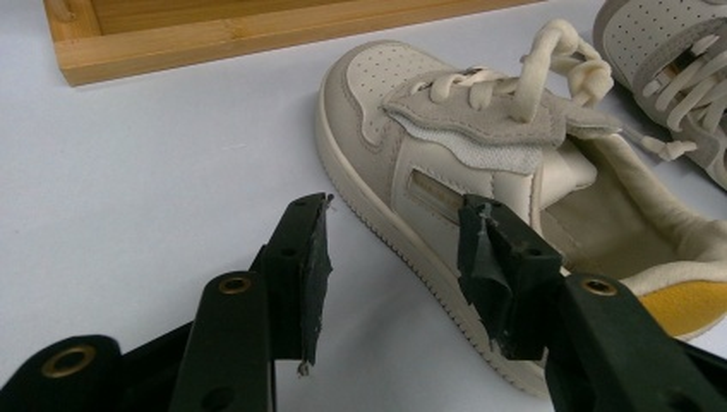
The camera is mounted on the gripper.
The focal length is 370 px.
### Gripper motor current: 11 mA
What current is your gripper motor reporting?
My gripper motor is reporting 11 mA.

### Nearer to camera: point (496,230), or point (431,155)?
point (496,230)

### Point (438,227) and point (155,388): which of them is farther from the lens?
point (438,227)

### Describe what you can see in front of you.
Two black gripper jaws are in front of a beige and grey lace-up sneaker, with part of another similar shoe at the right and the edge of a wooden object at the top left, all on a pale surface.

### How far does point (618,141) lie from the point of view of this shot? (in meters)
0.119

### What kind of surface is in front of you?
It is a plain, smooth, whitish surface.

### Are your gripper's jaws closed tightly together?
No, there is an open gap between the jaws.

### Could you estimate how far the upright shoe located at (450,157) is from the camera? (in meters)
0.116

